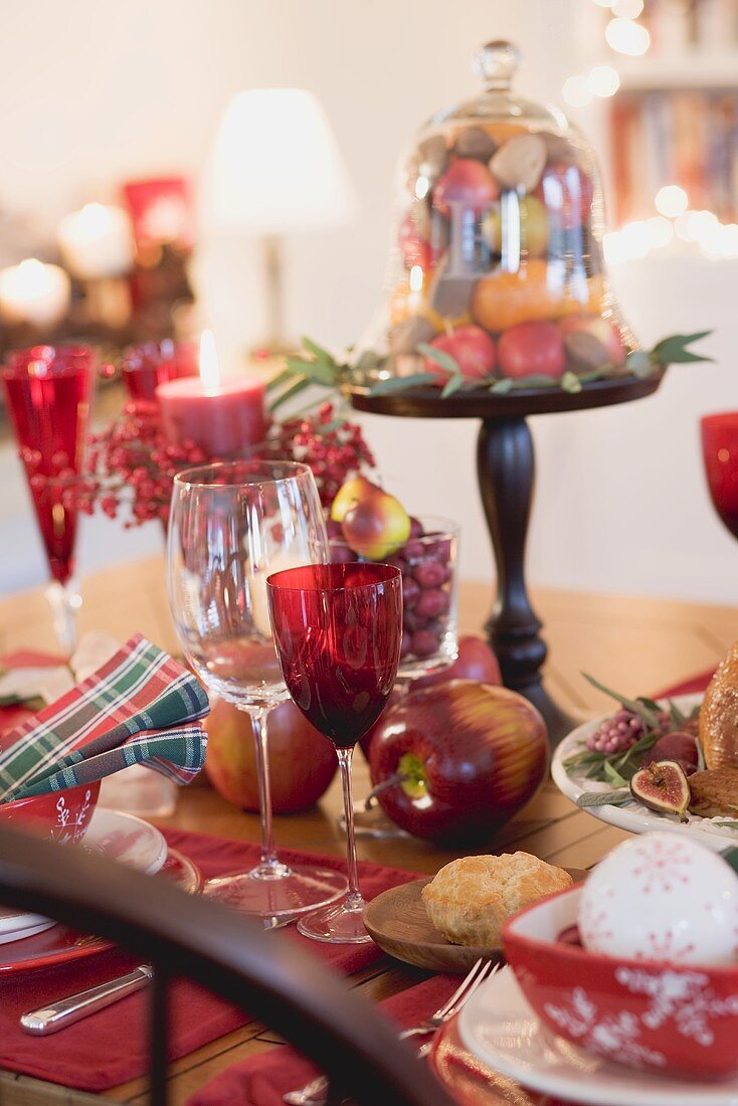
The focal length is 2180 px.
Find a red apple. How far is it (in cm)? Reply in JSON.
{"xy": [458, 760], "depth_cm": 117.3}
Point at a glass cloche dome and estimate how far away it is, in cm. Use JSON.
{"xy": [497, 247], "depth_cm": 134.3}
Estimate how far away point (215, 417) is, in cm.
135.1
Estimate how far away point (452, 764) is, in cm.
117.2
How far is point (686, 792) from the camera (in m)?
1.084
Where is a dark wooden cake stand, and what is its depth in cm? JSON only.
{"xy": [510, 504], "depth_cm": 140.1}
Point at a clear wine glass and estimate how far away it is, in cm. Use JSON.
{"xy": [240, 634], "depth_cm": 113.1}
